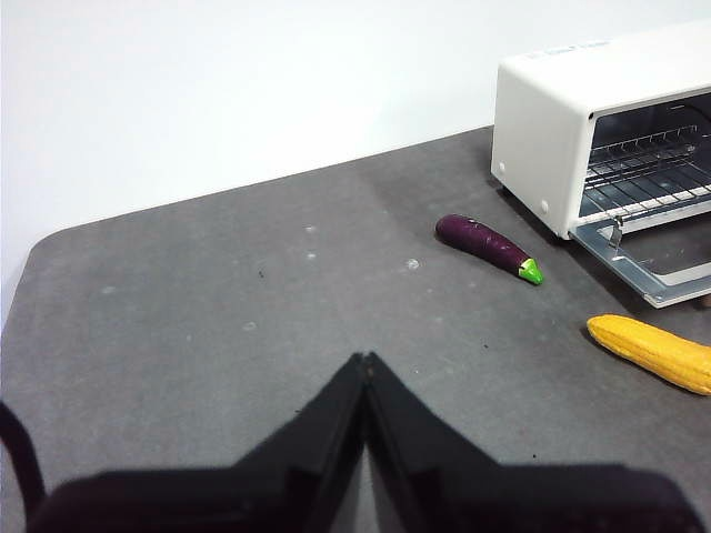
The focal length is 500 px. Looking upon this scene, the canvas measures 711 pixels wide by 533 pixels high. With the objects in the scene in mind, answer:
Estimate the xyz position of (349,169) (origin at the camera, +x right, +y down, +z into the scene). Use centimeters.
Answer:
(-2.6, -17.8, 91.3)

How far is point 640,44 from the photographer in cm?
66.7

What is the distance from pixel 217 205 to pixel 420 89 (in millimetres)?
417

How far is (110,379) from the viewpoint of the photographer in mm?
574

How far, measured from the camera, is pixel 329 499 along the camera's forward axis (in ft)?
0.259

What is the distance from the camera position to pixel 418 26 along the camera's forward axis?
845 millimetres

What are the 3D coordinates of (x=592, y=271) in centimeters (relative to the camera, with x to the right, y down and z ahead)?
(28.6, 0.5, 63.3)

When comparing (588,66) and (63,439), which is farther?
(588,66)

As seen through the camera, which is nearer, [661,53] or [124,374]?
[124,374]

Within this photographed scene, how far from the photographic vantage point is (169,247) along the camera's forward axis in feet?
2.540

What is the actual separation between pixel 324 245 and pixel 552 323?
331mm

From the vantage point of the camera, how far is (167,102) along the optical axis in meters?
0.788

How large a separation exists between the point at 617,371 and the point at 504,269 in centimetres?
18.5

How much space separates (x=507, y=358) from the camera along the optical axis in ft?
1.777

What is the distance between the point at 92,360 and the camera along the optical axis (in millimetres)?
601

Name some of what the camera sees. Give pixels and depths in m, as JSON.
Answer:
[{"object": "oven", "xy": [557, 122], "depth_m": 0.594}]

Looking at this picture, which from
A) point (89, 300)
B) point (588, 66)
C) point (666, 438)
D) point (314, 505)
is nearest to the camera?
point (314, 505)

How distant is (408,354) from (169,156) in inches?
21.32
